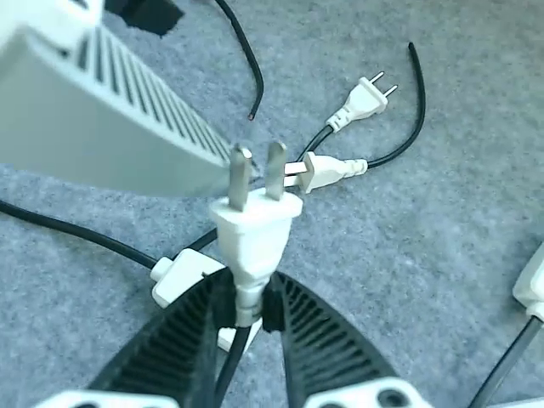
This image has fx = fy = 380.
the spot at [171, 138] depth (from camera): 8.8 cm.
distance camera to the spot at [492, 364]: 18.3 cm.
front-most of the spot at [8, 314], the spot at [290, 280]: The spot at [290, 280].
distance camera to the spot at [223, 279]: 11.4 cm.
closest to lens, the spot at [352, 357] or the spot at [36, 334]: The spot at [352, 357].
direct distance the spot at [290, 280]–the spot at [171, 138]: 5.5 cm.
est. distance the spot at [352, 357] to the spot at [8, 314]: 16.5 cm.
